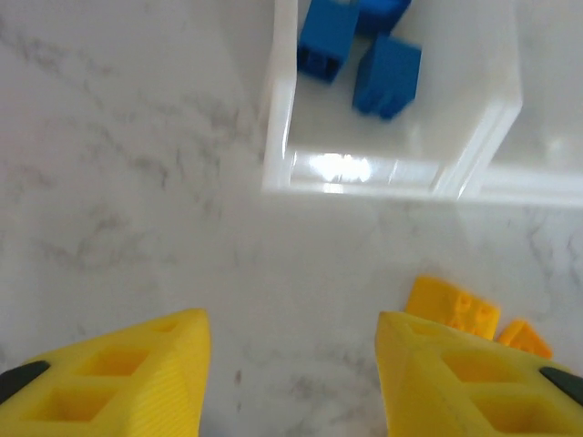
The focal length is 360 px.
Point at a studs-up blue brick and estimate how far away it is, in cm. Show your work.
Pixel: (387, 77)
Endpoints: (380, 116), (395, 39)
Size in the image = √((395 − 380)² + (116 − 39)²) = 78 px
Actual size ≈ 4.9 cm
Depth = focal length × actual size / size in the image = 360 × 4.9 / 78 = 22.6 cm
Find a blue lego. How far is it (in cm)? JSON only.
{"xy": [379, 17], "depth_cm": 23.9}
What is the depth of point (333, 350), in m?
0.227
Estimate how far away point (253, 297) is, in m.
0.221
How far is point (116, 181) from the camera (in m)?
0.215
